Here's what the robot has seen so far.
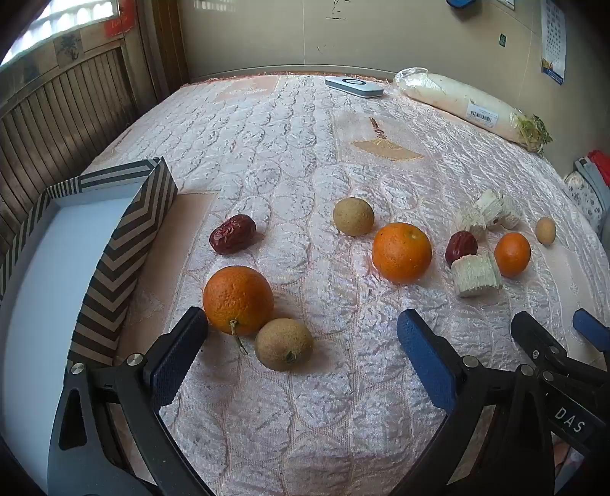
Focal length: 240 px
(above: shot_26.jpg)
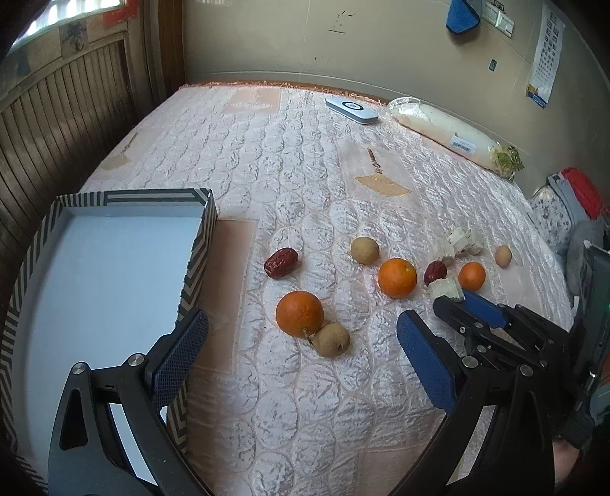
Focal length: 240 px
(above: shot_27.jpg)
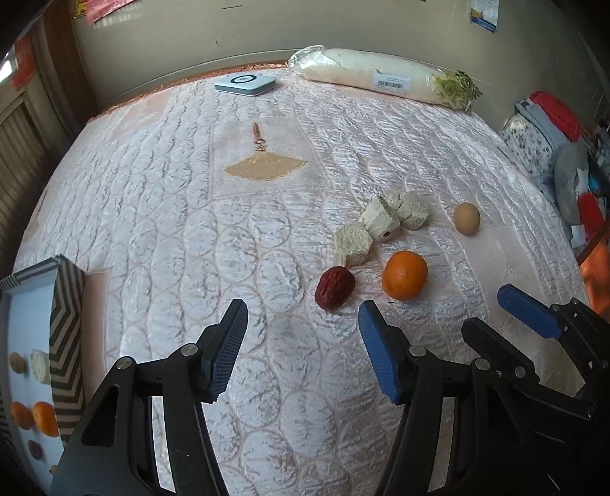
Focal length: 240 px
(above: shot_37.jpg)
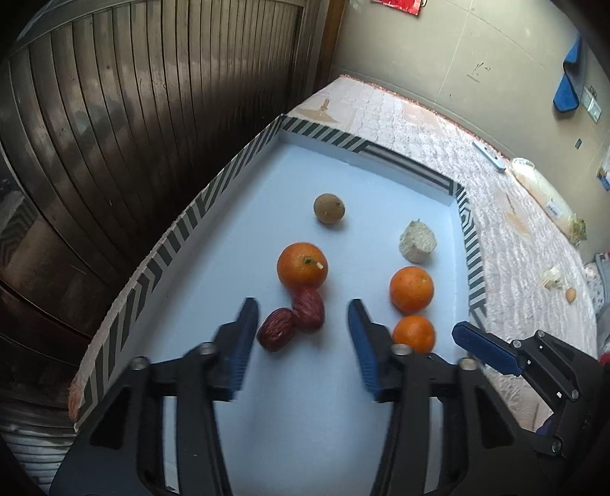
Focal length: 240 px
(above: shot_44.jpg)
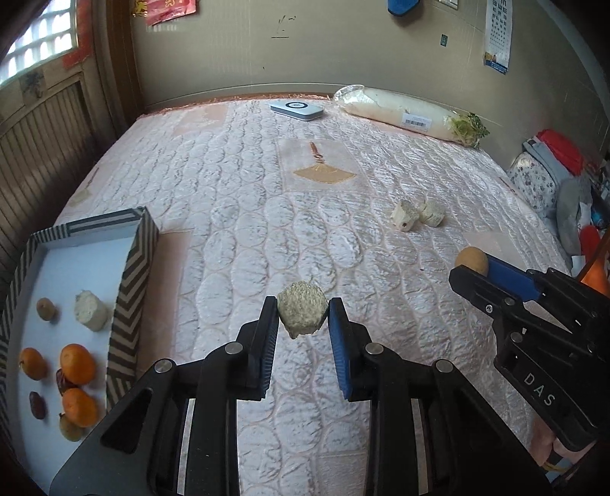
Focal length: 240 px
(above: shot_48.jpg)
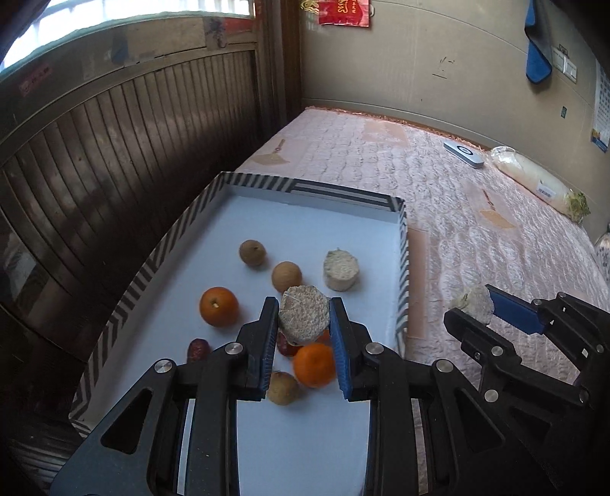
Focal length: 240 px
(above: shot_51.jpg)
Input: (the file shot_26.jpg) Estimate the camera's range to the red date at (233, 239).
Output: approximately 13.0 centimetres
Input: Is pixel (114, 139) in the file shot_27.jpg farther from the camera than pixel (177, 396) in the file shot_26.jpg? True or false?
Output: true
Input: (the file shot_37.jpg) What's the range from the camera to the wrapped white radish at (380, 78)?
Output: approximately 27.2 centimetres
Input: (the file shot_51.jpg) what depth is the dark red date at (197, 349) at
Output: approximately 15.3 centimetres
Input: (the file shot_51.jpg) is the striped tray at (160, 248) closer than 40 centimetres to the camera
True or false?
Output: true
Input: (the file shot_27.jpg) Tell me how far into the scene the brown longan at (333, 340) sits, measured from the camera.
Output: approximately 14.5 centimetres
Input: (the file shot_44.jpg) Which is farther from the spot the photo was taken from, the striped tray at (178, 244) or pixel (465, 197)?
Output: pixel (465, 197)
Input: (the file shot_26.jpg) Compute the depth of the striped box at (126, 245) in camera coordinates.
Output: approximately 11.2 centimetres
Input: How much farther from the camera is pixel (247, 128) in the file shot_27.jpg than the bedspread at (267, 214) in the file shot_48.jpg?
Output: 8.6 centimetres
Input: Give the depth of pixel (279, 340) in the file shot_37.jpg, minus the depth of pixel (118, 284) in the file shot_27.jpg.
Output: -2.6 centimetres
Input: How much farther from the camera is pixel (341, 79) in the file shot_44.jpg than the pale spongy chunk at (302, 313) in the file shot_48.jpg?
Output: 36.0 centimetres
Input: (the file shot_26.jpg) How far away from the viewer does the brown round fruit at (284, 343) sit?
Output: approximately 8.8 centimetres
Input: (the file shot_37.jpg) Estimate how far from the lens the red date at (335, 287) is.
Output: approximately 13.4 centimetres
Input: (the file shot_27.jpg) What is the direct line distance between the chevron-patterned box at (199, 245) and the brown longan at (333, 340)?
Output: approximately 11.6 centimetres
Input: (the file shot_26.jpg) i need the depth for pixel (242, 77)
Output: approximately 41.9 centimetres
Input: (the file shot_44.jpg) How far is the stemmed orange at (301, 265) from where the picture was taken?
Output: approximately 13.7 centimetres
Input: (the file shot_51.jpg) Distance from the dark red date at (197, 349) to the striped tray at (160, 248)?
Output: approximately 10.6 centimetres
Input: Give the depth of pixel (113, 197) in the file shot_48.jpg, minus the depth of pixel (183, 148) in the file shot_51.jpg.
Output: -11.7 centimetres
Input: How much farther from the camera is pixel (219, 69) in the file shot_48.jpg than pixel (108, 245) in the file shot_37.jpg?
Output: 36.5 centimetres
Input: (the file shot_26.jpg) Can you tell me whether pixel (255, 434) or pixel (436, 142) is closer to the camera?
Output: pixel (255, 434)
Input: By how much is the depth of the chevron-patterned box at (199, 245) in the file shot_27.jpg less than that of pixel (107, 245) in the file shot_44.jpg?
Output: 4.4 centimetres
